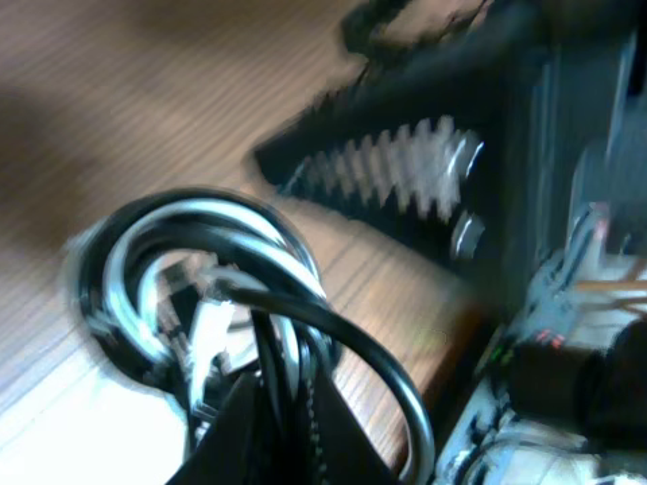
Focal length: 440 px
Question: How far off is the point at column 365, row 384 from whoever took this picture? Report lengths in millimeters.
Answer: 305mm

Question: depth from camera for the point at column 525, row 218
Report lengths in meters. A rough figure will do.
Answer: 0.09m

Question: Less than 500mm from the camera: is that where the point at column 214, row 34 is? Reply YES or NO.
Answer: YES

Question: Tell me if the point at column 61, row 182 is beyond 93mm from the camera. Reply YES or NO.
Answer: YES

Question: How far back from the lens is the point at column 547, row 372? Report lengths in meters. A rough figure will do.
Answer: 0.31m

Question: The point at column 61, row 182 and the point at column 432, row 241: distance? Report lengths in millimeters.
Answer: 183mm

